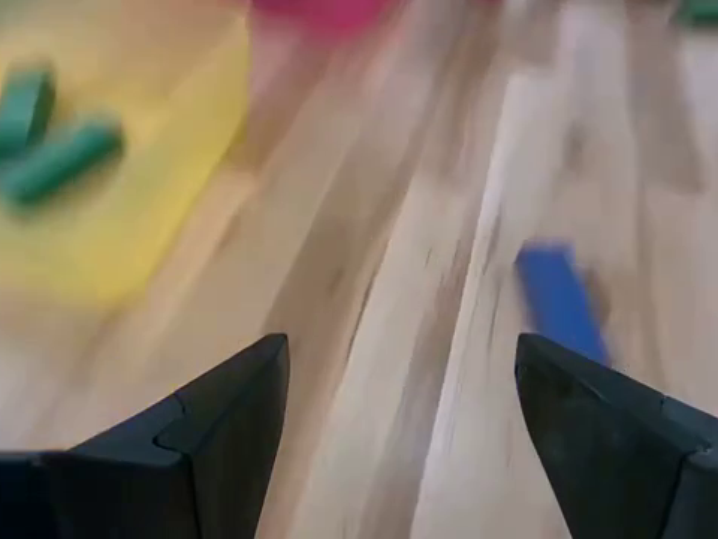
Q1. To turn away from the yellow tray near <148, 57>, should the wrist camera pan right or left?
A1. right

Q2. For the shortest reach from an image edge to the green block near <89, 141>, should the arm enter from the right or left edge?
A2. left

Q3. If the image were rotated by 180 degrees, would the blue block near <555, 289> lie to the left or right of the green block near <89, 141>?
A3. left

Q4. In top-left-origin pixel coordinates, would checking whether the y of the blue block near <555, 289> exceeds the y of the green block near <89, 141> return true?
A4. yes

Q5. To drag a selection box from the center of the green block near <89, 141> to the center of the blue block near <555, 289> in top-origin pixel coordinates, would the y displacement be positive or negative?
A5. positive

